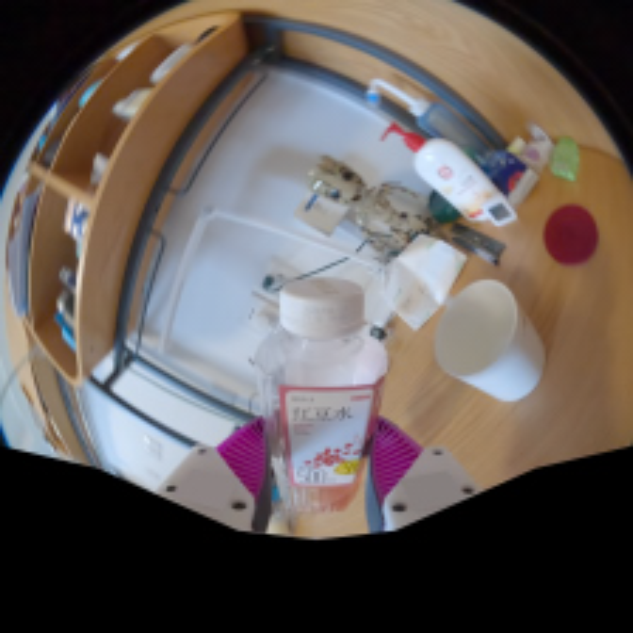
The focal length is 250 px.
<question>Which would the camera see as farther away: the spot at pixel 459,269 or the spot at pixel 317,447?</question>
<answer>spot at pixel 459,269</answer>
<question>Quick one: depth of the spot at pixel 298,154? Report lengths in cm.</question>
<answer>42.7</answer>
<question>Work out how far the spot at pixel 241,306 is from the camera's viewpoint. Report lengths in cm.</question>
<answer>54.0</answer>
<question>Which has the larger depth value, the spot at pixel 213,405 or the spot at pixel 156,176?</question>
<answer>spot at pixel 213,405</answer>
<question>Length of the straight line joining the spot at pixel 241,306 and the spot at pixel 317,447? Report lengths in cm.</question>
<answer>47.4</answer>
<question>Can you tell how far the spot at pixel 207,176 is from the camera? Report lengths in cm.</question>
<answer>43.2</answer>
